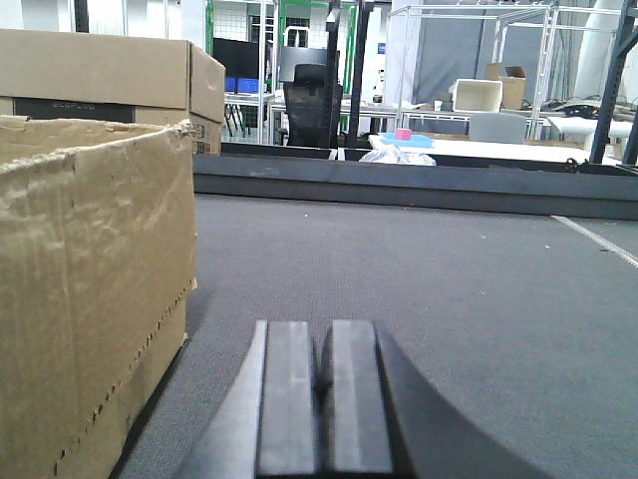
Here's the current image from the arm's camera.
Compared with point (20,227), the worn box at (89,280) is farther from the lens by 0.060 metres.
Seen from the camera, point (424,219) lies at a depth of 0.927 metres.
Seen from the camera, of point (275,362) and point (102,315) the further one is point (102,315).
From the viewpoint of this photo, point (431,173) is 1.023 metres away.
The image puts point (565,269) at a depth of 0.688 metres.
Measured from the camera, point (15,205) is 0.181 metres away.
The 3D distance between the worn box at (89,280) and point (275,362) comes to 0.183 metres.
